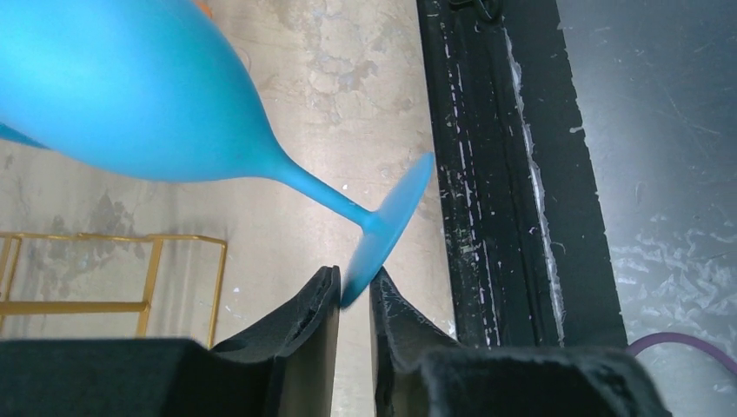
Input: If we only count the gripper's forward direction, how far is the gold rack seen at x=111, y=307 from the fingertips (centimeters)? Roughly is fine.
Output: Roughly 8 cm.
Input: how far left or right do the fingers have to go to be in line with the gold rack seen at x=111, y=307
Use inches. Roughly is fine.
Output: 9 in to the left or so.
